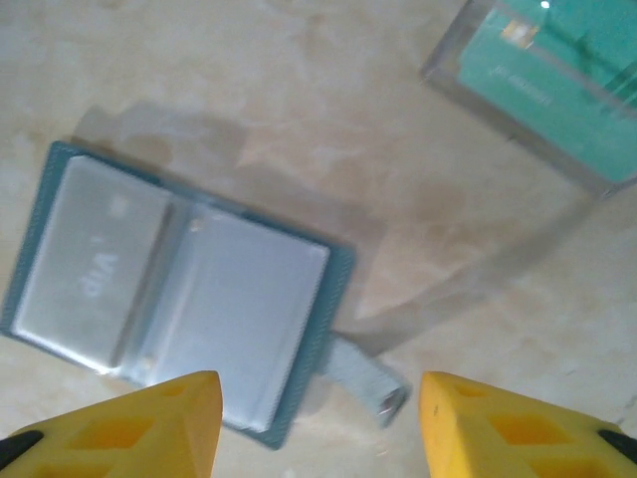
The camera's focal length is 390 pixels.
The teal credit card located at <557, 81> — depth?
1. 15.7cm 2. 4.3cm 3. 6.6cm 4. 10.2cm
Answer: 1. 15.7cm
Let me check the distance from the teal credit card located at <557, 81> to the point at <579, 294>.
1. 16.2cm 2. 6.0cm 3. 9.8cm 4. 3.6cm
Answer: 3. 9.8cm
Please compute the straight-line distance between the point at <546, 295> and the point at <118, 175>.
1. 44.4cm 2. 21.2cm 3. 4.9cm 4. 10.1cm
Answer: 2. 21.2cm
i need the depth for the point at <118, 175>
1. 4.2cm 2. 8.8cm 3. 18.5cm
Answer: 3. 18.5cm
Is the point at <579, 294> out past 8cm from the camera?
1. Yes 2. No
Answer: 1. Yes
Let me know the depth of the point at <600, 222>.
1. 9.0cm 2. 37.1cm 3. 18.3cm
Answer: 3. 18.3cm
Find the depth of the point at <122, 354>.
1. 7.8cm 2. 5.0cm 3. 18.7cm 4. 12.1cm
Answer: 3. 18.7cm
